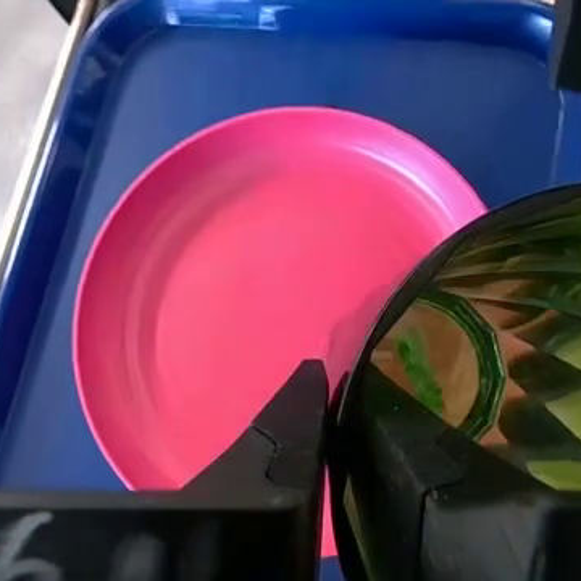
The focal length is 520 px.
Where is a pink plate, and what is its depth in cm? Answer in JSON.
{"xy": [271, 226], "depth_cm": 33.1}
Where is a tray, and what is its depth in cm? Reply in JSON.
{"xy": [181, 63], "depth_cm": 38.4}
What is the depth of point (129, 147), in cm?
37.8
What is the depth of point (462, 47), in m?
0.34
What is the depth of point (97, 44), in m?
0.38
